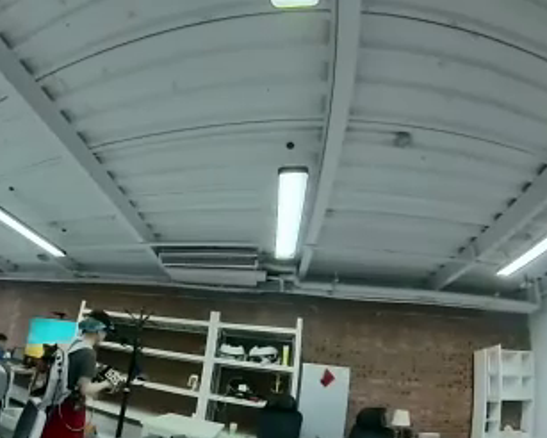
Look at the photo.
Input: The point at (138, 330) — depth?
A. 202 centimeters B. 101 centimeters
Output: A.
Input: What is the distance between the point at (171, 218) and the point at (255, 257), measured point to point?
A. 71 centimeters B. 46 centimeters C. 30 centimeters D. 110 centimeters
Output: D.
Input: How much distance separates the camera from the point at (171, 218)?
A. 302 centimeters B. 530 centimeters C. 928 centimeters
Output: A.
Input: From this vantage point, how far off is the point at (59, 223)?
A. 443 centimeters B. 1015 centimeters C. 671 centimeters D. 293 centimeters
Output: D.
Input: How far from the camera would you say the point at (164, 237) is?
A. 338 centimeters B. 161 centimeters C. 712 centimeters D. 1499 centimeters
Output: A.
